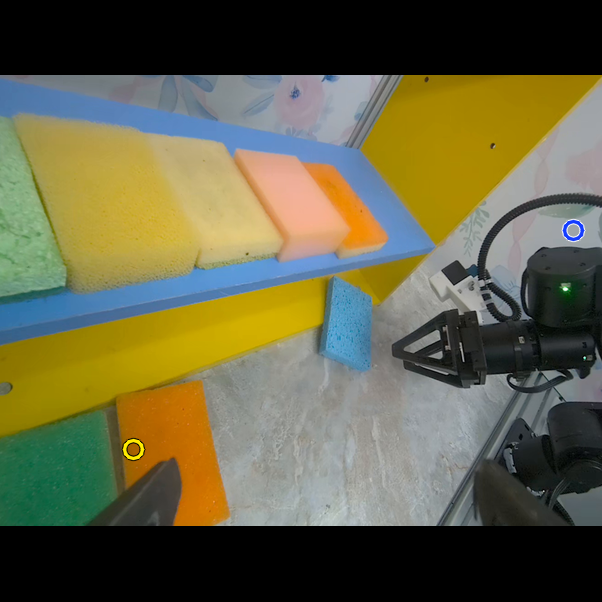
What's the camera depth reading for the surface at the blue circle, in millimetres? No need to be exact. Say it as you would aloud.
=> Five hundred sixty-two millimetres
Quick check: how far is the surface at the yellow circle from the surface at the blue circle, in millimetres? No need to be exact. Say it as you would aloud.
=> Seven hundred seventy-seven millimetres
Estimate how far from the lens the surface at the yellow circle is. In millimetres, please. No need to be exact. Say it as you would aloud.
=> Two hundred fifty-six millimetres
